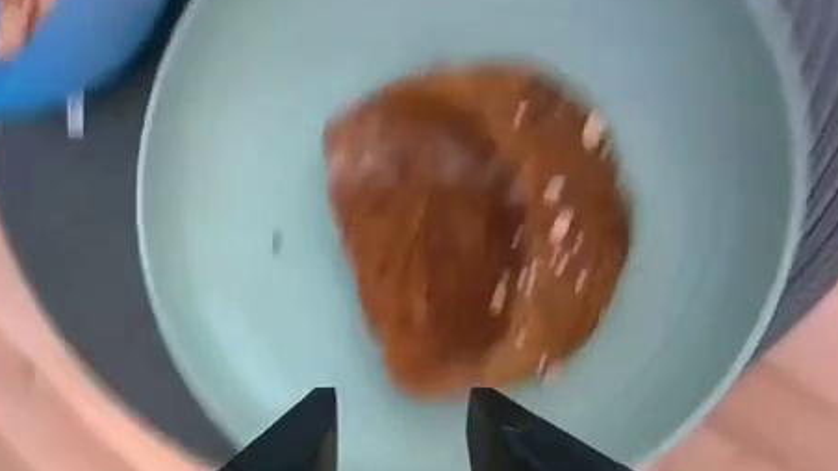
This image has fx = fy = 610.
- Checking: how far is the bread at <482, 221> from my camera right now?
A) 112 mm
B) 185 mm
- B) 185 mm
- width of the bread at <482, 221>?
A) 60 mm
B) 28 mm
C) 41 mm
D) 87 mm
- D) 87 mm
